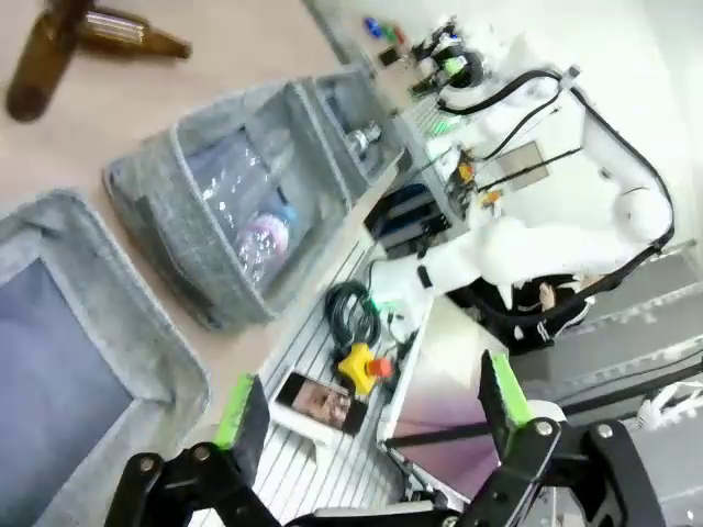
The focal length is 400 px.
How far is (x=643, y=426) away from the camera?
1.063 metres

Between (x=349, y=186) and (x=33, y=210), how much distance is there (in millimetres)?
506

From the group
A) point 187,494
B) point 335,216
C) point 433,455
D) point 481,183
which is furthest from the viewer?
point 481,183

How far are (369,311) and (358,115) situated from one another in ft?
1.481

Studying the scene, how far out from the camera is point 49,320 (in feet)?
0.882

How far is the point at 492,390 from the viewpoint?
12.2 centimetres

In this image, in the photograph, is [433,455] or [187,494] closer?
[187,494]

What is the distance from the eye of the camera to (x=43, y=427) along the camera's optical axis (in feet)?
0.771

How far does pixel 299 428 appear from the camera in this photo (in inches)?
23.56

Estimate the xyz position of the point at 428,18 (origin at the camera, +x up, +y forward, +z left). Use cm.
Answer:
(203.1, 272.6, -62.1)

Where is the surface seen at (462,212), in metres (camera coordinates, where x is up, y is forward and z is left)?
(0.295, 1.973, -0.568)

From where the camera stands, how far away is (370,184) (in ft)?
2.237

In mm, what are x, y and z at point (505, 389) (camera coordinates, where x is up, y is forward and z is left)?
(-37, 114, -48)

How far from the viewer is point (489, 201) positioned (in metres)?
2.174

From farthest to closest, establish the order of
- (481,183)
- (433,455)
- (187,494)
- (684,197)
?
1. (684,197)
2. (481,183)
3. (433,455)
4. (187,494)

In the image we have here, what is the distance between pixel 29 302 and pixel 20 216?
7.6 centimetres

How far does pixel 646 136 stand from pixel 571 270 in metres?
2.803

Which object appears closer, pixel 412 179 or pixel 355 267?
pixel 355 267

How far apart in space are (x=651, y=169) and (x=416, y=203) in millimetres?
1648

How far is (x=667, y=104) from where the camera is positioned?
222.2 centimetres

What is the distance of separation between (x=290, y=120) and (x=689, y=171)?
356.4 centimetres

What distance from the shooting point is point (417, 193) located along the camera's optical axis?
218.1 centimetres

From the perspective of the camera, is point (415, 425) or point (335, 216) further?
point (415, 425)
